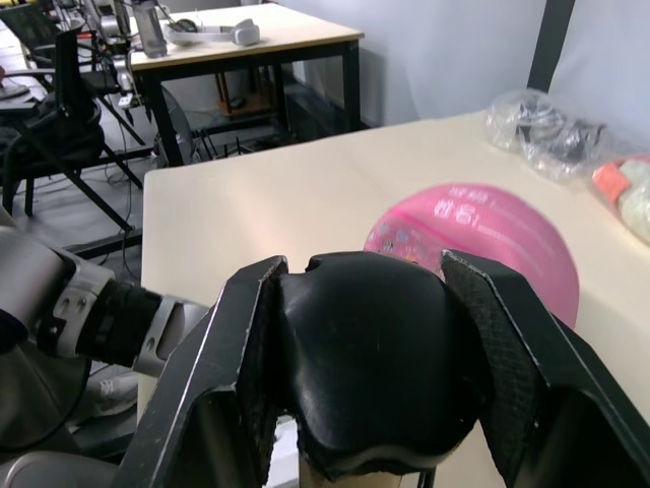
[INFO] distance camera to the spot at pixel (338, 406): 0.063 m
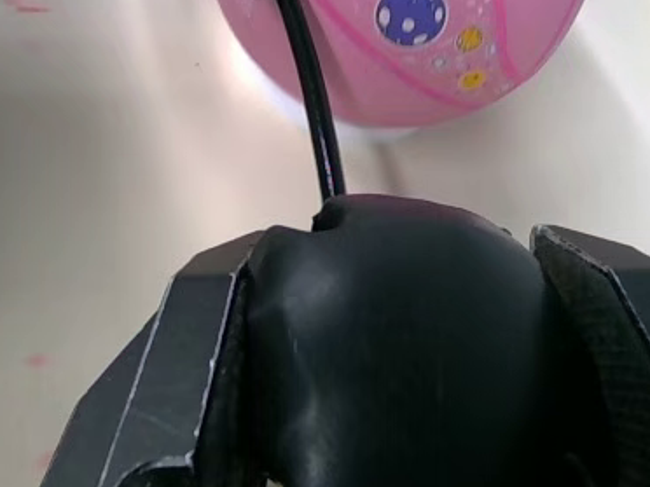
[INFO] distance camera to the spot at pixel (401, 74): 0.251 m
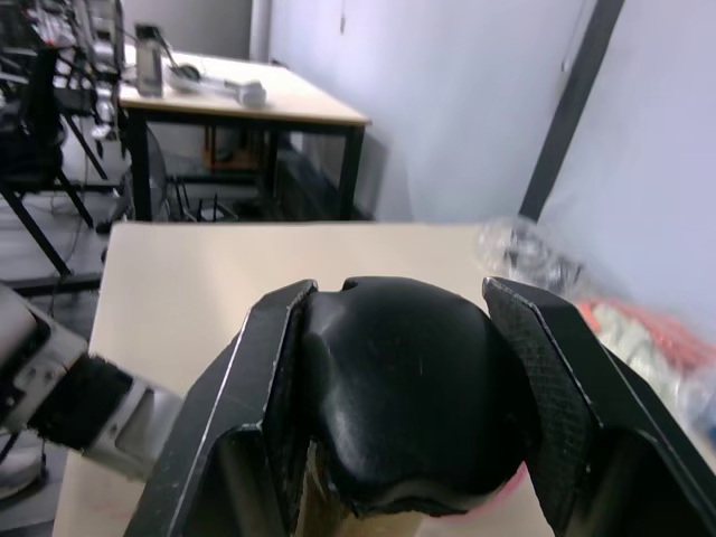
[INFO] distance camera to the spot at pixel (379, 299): 0.080 m
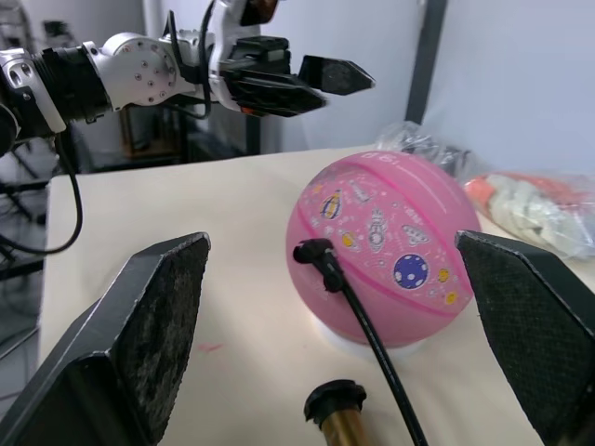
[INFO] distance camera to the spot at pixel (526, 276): 0.071 m
